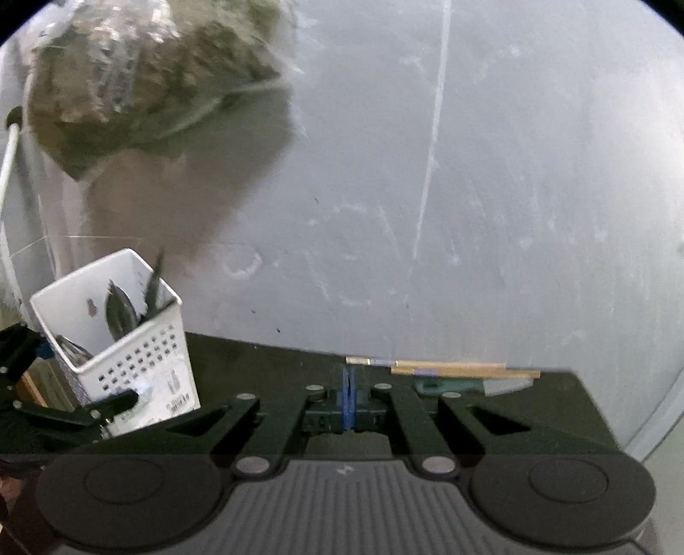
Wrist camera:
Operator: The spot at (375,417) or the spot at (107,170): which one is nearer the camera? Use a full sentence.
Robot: Out of the spot at (375,417) and the spot at (107,170), closest to the camera is the spot at (375,417).
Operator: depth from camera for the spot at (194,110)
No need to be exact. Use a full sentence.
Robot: In camera coordinates, the spot at (194,110) has a depth of 0.20 m.
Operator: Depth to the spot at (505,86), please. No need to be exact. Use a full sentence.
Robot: Measured from the camera, the spot at (505,86) is 0.26 m away.
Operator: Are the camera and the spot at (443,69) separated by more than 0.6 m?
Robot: No.
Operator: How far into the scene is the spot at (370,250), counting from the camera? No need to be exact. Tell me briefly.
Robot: The depth of the spot at (370,250) is 0.36 m.
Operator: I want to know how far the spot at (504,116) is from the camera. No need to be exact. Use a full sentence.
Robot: In this image, the depth of the spot at (504,116) is roughly 0.28 m.
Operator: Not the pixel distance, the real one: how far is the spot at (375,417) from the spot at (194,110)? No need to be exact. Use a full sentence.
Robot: Between the spot at (375,417) and the spot at (194,110), the distance is 0.25 m.
